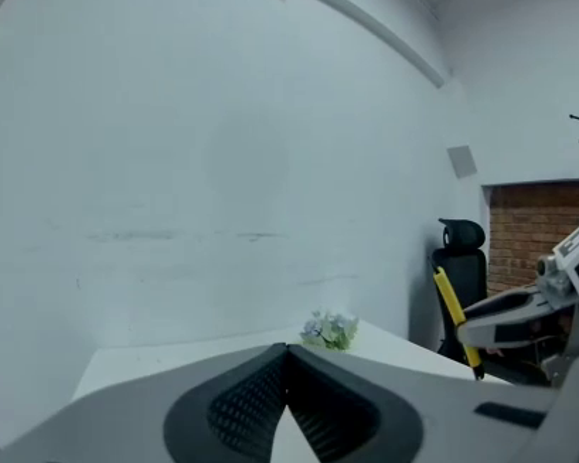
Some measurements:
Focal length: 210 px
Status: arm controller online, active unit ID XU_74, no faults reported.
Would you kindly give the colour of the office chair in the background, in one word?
Black
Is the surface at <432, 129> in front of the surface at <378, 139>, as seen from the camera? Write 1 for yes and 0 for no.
0
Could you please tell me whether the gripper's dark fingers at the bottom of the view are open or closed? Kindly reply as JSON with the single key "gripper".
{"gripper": "closed"}
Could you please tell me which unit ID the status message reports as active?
The active unit ID is XU_74.
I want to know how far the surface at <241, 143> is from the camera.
approx. 56.8 centimetres
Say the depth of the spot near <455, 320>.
approx. 19.5 centimetres
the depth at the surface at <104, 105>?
approx. 39.2 centimetres
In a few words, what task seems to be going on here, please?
Possibly reaching towards the flowers
